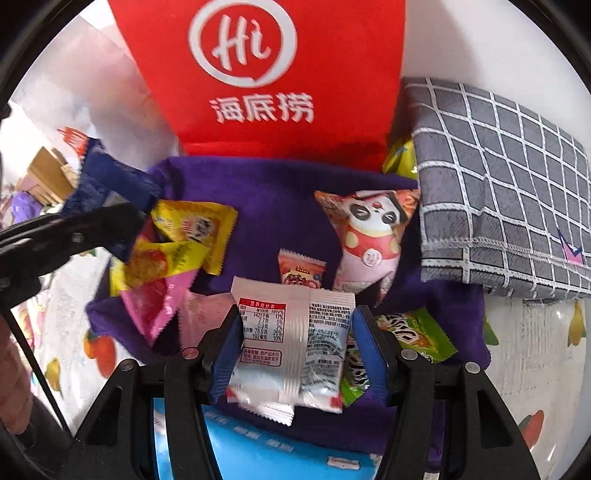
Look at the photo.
### In this photo, does pixel (283, 192) lie less than 40 centimetres from the point the shot was taken from?
yes

### Compare the depth of pixel (339, 193) and pixel (386, 90). Which is farther?
pixel (339, 193)

### Pixel (191, 328) is how far from pixel (339, 193)? Write numbers in words.
seventeen centimetres

### In this picture, how far from the camera is pixel (415, 302)? Write numbers in words.
sixteen centimetres

### Compute the depth of pixel (191, 328) in camera coordinates. Write numbers in words.
fifteen centimetres

### Depth ordering question: pixel (357, 156) in front of pixel (208, 189) relative to the camera?
yes

### If you stretched a string from pixel (283, 192) straight to pixel (357, 156), how long would it be? Write numbers in words.
eight centimetres

